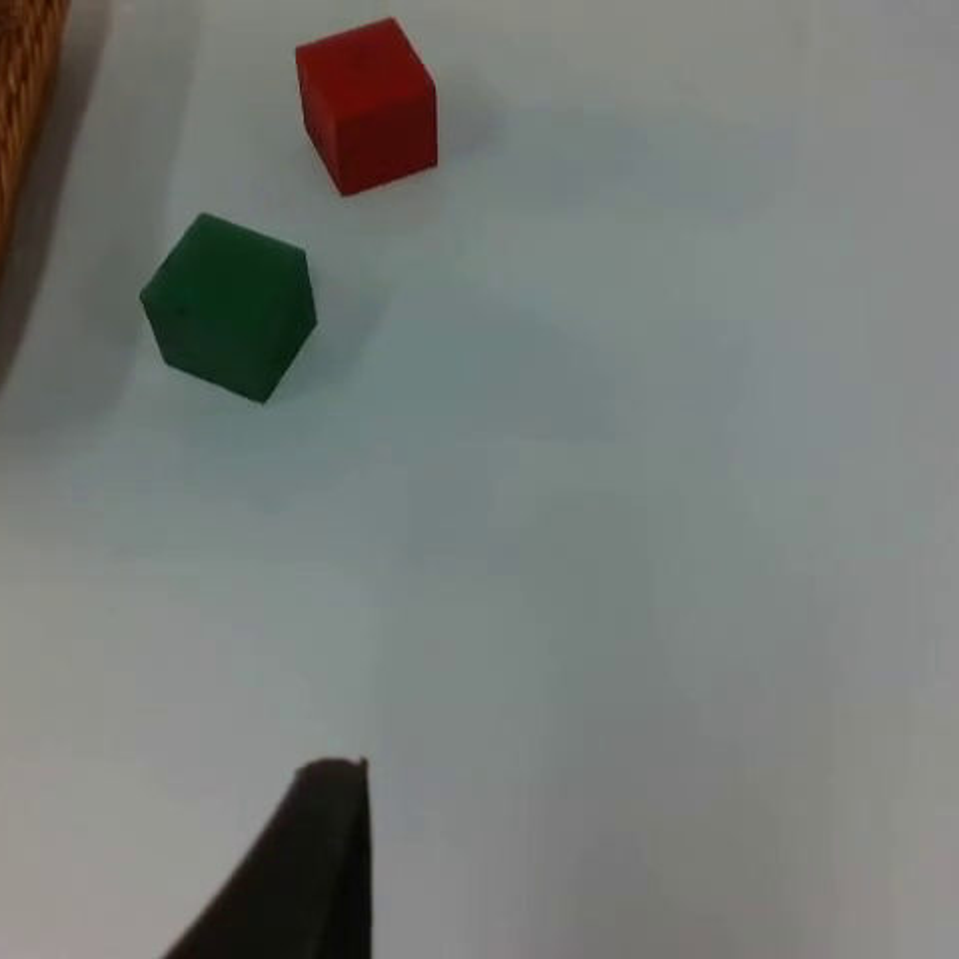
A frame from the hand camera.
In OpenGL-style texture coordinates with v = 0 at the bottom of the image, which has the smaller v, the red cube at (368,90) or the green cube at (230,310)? the green cube
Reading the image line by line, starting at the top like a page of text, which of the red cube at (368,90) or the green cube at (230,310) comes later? the green cube
